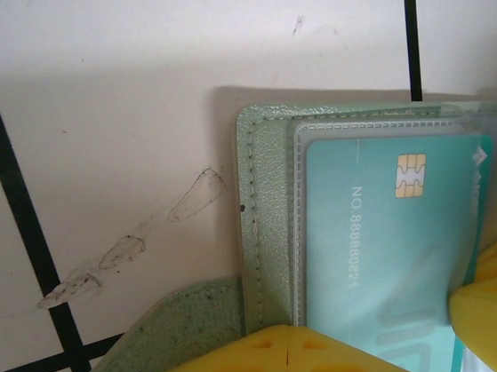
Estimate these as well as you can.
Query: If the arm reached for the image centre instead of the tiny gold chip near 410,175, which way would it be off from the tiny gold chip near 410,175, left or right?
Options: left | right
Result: left
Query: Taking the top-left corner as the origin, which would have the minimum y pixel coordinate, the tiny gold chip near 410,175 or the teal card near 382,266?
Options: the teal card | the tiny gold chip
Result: the tiny gold chip
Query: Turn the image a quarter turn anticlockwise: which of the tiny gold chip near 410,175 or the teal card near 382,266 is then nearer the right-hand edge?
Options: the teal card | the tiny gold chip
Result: the teal card
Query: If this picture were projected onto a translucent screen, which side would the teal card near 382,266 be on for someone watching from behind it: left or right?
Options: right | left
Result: left
